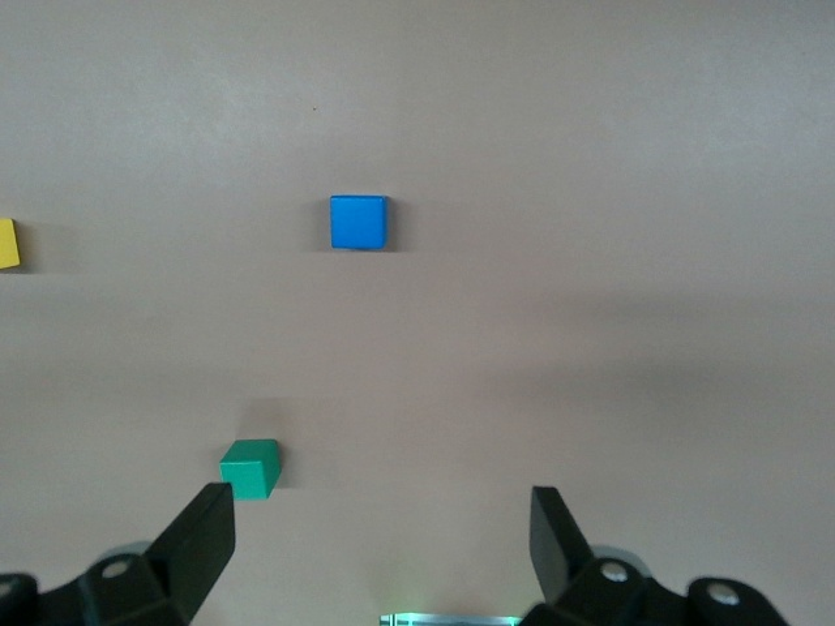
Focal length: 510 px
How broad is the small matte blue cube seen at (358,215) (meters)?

approximately 0.052 m

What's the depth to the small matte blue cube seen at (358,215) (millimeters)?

approximately 480 mm

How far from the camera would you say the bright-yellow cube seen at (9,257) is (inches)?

approximately 20.9 in

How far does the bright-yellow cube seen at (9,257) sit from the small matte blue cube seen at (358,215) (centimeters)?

approximately 38.3 cm

